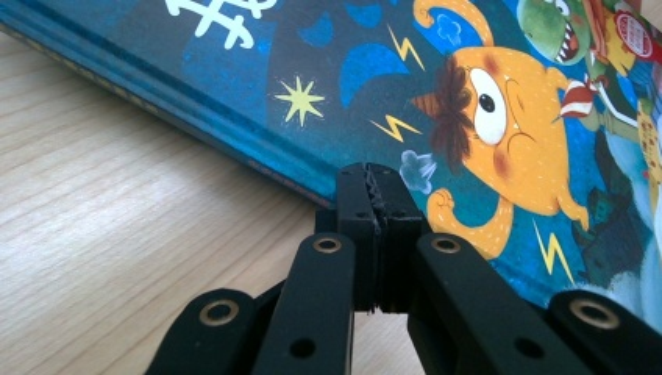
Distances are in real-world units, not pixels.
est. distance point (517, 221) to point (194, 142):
5.7 inches
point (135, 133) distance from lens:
4.6 inches
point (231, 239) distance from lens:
4.7 inches
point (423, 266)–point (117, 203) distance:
3.9 inches
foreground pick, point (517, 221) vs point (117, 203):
Point (117, 203)
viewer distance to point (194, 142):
4.9 inches
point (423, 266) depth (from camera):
2.7 inches
